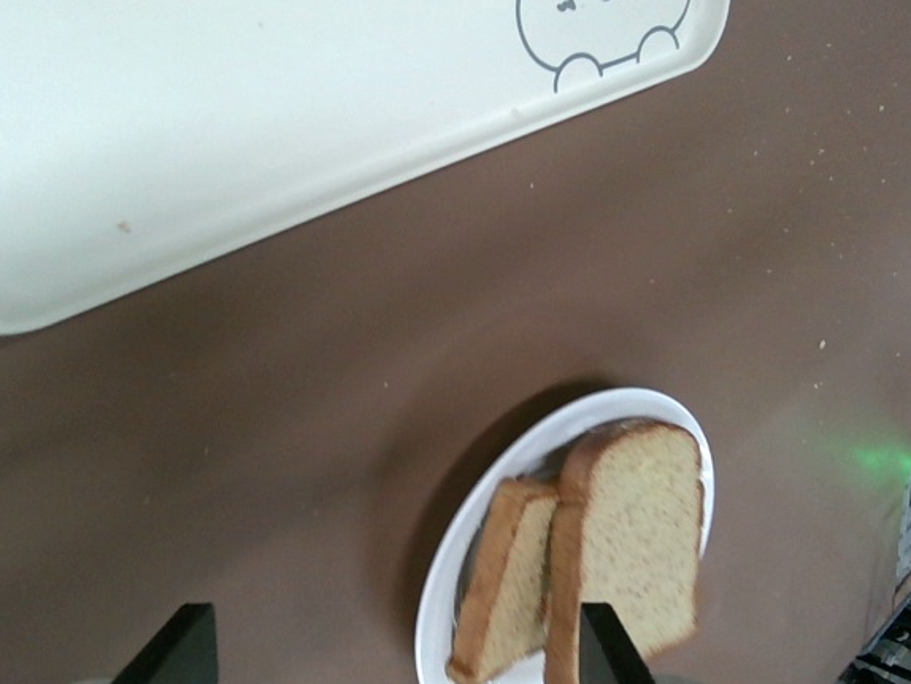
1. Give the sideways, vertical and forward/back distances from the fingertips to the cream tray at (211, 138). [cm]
Left 6.9 cm, up 14.3 cm, forward 6.3 cm.
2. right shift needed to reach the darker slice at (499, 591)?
Yes.
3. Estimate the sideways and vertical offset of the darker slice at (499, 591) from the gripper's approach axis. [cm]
Right 4.0 cm, down 5.1 cm.
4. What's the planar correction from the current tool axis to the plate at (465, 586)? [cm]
Right 2.4 cm, down 5.3 cm.
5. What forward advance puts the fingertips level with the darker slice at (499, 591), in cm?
13.2 cm.
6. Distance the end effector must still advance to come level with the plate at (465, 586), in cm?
14.2 cm.
